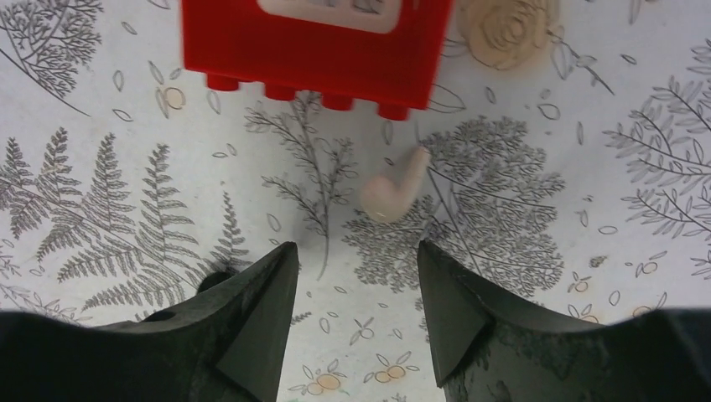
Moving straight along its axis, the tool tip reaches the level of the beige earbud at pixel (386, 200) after 12 mm.
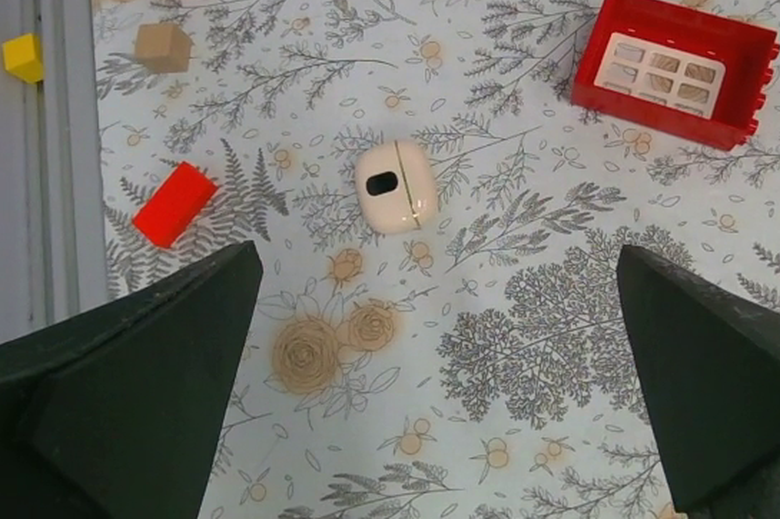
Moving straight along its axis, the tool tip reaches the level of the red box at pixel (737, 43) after 208 mm.
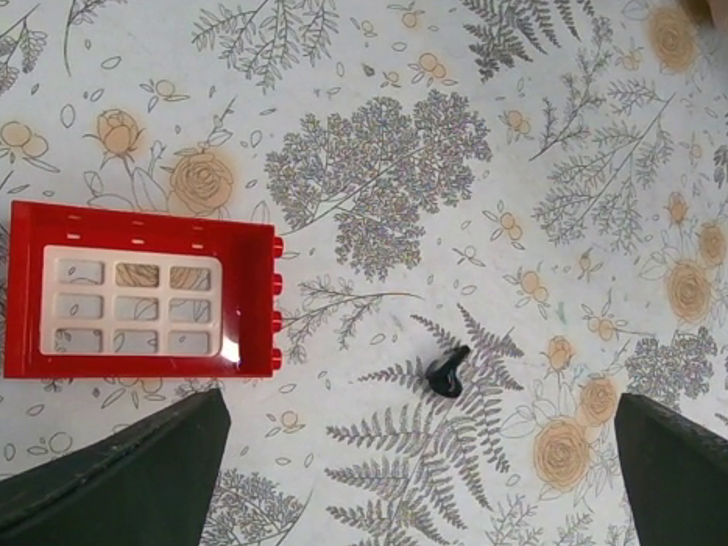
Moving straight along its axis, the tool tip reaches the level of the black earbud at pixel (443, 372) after 117 mm.
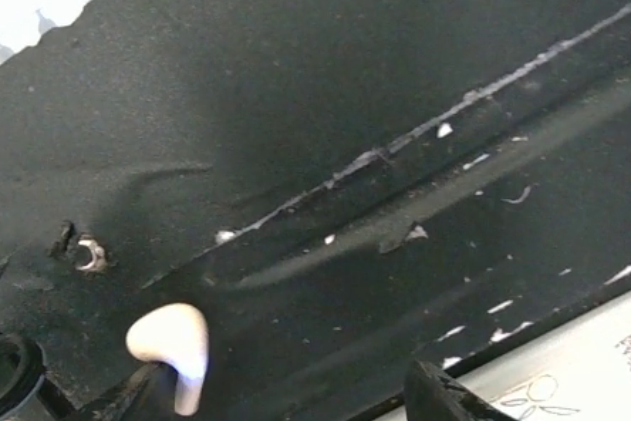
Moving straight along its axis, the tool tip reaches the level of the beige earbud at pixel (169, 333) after 7 mm.
